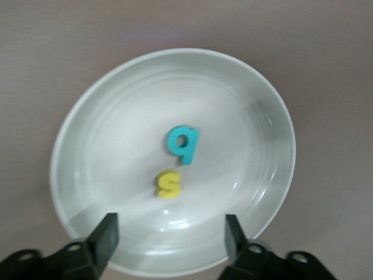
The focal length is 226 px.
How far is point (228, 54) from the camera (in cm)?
18.5
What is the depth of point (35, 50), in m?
0.15
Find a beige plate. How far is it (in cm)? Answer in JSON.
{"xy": [105, 117], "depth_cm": 17.0}
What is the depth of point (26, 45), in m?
0.15
